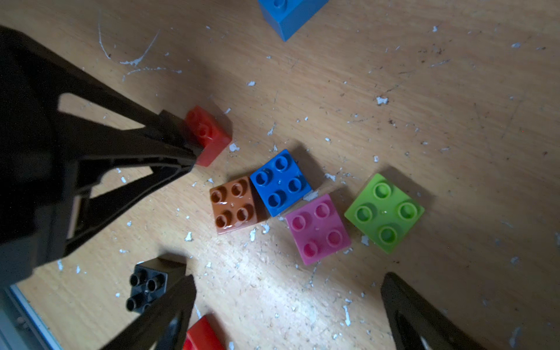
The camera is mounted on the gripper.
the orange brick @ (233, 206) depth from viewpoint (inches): 5.3
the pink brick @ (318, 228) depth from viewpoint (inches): 4.8
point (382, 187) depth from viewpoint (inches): 4.5
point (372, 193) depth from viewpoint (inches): 4.4
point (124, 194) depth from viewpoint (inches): 4.3
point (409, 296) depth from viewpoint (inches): 3.1
